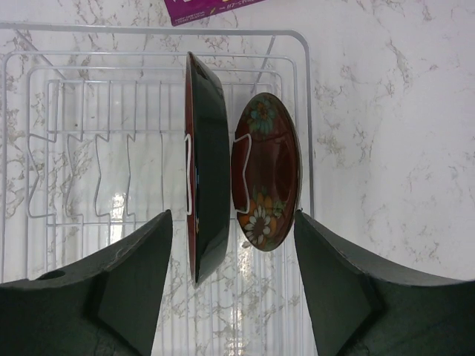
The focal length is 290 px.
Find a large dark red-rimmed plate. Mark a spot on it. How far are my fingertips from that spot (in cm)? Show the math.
Where the fingertips would meet: pixel (232, 219), depth ~ 14.9 cm
Large dark red-rimmed plate: pixel (208, 170), depth ~ 17.9 cm
Forward = object depth - fingertip depth = 17.9 - 14.9 = 3.0 cm
Right of the fingertips ~ -1.5 cm
Down from the fingertips ~ -2.5 cm
Straight-line distance = sqrt(forward**2 + right**2 + down**2) = sqrt(3.0**2 + (-1.5)**2 + (-2.5)**2) = 4.2 cm
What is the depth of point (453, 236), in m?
0.405
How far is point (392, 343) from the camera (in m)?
0.061
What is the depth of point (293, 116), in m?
0.392
